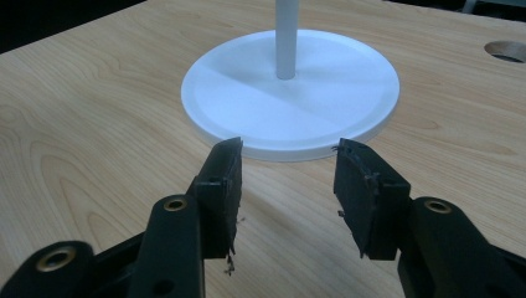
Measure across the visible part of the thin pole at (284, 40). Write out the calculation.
Actual size ~ 1.8 cm
Endpoints: (276, 40), (295, 40)
Size in the image = 295 - 276 = 19 px
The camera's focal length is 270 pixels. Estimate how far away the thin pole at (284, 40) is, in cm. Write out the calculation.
Depth = focal length * actual size / size in the image = 270 * 1.8 / 19 = 25.6 cm
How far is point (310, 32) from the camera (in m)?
0.33
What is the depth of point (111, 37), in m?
0.40
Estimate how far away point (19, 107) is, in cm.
28.6
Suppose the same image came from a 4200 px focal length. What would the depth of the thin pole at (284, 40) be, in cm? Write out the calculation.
Depth = focal length * actual size / size in the image = 4200 * 1.8 / 19 = 397.9 cm
